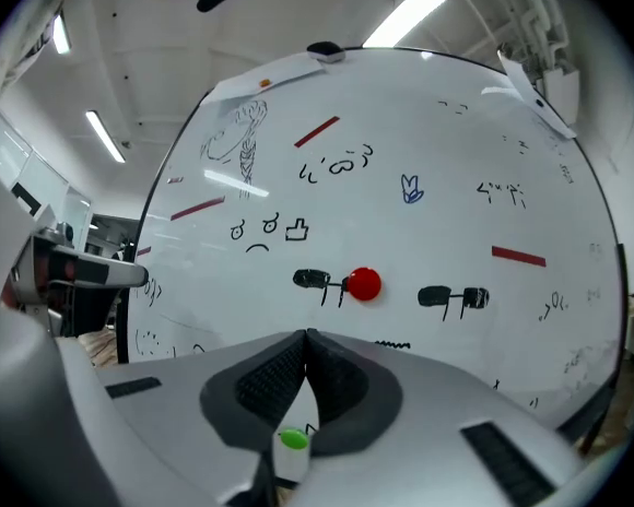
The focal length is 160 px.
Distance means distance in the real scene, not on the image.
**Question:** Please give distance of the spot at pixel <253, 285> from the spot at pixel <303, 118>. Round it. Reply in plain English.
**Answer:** It comes to 26cm.

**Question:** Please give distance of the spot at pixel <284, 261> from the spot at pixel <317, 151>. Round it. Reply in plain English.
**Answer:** It comes to 15cm.

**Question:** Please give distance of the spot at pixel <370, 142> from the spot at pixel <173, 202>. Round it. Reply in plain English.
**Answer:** It comes to 35cm.

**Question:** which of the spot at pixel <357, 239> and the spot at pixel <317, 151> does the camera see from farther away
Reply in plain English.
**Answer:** It's the spot at pixel <317, 151>.

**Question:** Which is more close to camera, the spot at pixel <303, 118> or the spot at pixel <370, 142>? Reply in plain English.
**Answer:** The spot at pixel <370, 142> is nearer.

